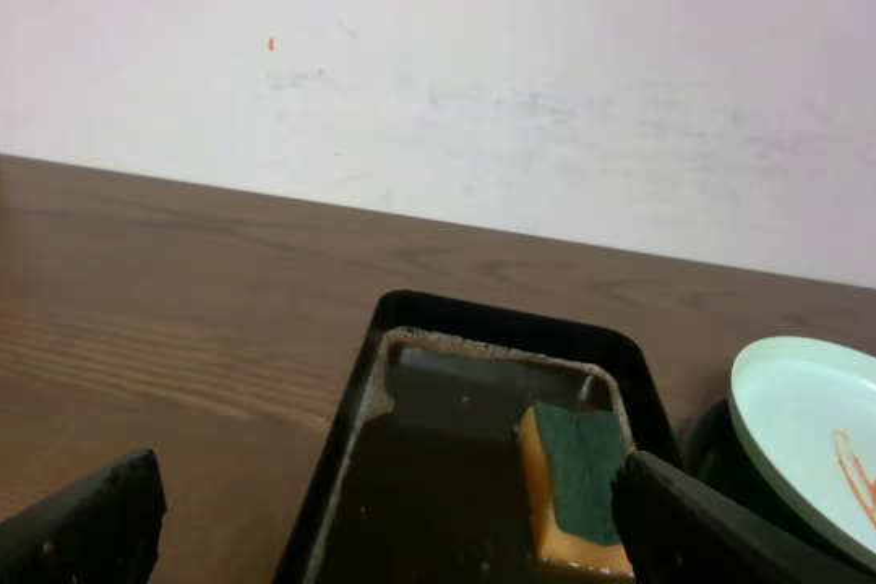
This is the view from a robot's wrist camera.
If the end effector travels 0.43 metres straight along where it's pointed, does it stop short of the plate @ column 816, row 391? no
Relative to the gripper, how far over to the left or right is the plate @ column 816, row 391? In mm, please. right: 298 millimetres
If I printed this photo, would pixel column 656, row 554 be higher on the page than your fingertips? no
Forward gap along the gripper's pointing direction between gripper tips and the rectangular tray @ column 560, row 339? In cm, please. 26 centimetres
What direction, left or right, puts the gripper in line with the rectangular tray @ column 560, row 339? right
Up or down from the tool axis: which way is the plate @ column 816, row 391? down
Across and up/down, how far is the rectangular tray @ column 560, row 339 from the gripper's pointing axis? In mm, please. right: 123 millimetres, down: 124 millimetres
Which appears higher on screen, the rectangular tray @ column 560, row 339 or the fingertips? the rectangular tray @ column 560, row 339
